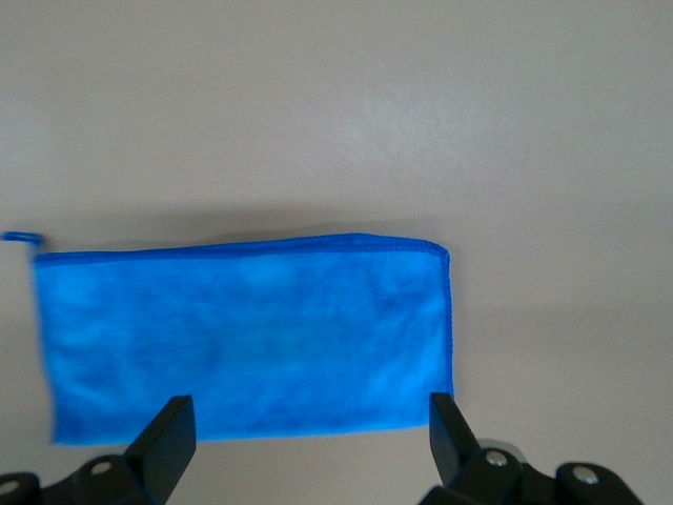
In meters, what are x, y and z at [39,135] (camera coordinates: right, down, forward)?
(-0.203, -0.081, 0.273)

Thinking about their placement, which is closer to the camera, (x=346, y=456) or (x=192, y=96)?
(x=192, y=96)

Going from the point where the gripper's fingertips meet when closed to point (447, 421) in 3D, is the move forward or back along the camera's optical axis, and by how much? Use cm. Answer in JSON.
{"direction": "back", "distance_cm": 3.8}

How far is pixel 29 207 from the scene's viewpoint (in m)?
0.280

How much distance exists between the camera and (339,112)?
27.7 cm

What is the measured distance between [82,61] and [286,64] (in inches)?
5.29

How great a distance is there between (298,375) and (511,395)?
6.54 inches

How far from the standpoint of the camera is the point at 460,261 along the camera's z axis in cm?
29.6

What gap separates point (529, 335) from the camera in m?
0.307

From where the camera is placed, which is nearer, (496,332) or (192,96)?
(192,96)

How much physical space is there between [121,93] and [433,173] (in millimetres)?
219

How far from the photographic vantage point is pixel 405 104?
27.7 centimetres

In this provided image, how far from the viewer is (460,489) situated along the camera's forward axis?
0.090 meters

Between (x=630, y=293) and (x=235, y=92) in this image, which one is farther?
(x=630, y=293)

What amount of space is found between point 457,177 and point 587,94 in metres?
0.104

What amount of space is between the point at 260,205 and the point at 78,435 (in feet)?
0.714

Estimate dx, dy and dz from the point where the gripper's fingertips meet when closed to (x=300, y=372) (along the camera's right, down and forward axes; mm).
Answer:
(-18, 28, 136)

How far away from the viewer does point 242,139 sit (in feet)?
0.915

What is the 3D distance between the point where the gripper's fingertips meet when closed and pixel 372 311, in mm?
139

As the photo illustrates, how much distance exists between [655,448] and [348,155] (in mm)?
336

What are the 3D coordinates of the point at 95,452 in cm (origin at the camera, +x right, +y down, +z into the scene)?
(-18.9, 15.4, 31.3)

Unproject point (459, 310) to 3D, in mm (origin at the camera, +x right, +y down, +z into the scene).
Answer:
(89, 42, 302)

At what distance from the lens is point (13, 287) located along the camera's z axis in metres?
0.288

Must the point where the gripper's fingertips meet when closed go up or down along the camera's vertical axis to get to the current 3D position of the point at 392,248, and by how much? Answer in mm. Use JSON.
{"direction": "up", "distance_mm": 64}

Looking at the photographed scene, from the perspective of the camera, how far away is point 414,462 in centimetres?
31.7
